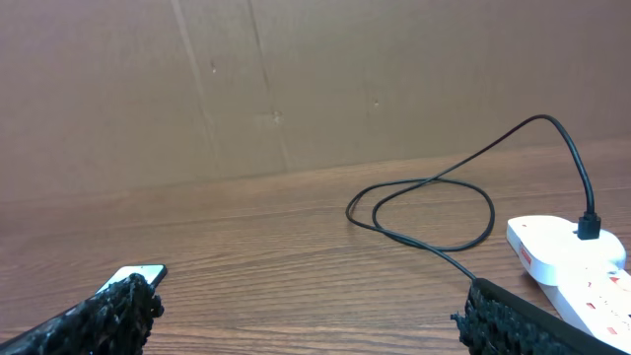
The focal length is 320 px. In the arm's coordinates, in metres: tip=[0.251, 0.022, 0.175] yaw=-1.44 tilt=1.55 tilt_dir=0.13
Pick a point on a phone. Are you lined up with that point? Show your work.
Phone: pixel (154, 271)
Going straight down, the gripper lands: below the picture
Gap right in the picture ≈ -0.245 m
Gap up in the picture ≈ 0.249 m
Picture right, in the arm's axes = (cos(yaw), sin(yaw)) = (cos(-1.44), sin(-1.44)) = (0.130, -0.991)
Picture up, in the arm's axes = (-sin(yaw), cos(yaw)) = (0.991, 0.130)
Move = gap right * picture right + gap up * picture up = -0.245 * (0.130, -0.991) + 0.249 * (0.991, 0.130) = (0.215, 0.275) m
Target = tip + move = (0.251, 0.022) + (0.215, 0.275) = (0.466, 0.297) m
Distance to move = sqrt(0.215^2 + 0.275^2) = 0.349 m
Lined up (within 0.02 m)? 0.349 >= 0.02, so no
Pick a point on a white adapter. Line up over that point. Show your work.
White adapter: pixel (575, 266)
Going straight down, the gripper lands: below the picture
Gap right in the picture ≈ 0.189 m
Gap up in the picture ≈ 0.130 m
Picture right, in the arm's axes = (cos(yaw), sin(yaw)) = (cos(-1.44), sin(-1.44)) = (0.130, -0.991)
Picture up, in the arm's axes = (-sin(yaw), cos(yaw)) = (0.991, 0.130)
Move = gap right * picture right + gap up * picture up = 0.189 * (0.130, -0.991) + 0.130 * (0.991, 0.130) = (0.153, -0.170) m
Target = tip + move = (0.251, 0.022) + (0.153, -0.170) = (0.404, -0.148) m
Distance to move = sqrt(0.153^2 + (-0.170)^2) = 0.229 m
Lined up to begin with (within 0.02 m)? 0.229 >= 0.02, so no
